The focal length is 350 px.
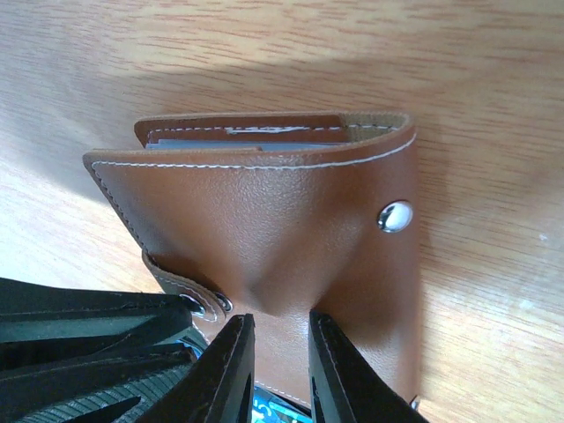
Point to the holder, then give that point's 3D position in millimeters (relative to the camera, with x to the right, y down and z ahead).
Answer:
[263, 221], at (-3, 3, 71)

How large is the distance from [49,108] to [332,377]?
120 millimetres

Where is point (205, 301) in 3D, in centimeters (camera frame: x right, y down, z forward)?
(-2.2, 2.7, 10.1)

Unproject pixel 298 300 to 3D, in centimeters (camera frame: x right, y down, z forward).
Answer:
(0.5, 2.3, 8.7)

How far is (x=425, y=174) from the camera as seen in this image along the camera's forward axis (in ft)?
0.213

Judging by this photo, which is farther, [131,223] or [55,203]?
[55,203]

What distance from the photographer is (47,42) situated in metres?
0.094

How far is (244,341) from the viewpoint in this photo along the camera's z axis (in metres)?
0.080

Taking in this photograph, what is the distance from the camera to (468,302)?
3.13 inches

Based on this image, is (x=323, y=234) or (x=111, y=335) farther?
(x=111, y=335)

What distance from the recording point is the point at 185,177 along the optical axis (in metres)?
0.073

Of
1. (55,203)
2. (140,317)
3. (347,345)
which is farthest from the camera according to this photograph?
(55,203)

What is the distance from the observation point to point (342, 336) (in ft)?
0.252

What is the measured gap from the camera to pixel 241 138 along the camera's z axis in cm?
7.7

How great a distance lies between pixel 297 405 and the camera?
168 millimetres

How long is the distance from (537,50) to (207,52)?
0.186ft

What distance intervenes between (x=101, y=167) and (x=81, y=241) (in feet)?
0.378

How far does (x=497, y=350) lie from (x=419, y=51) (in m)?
0.074
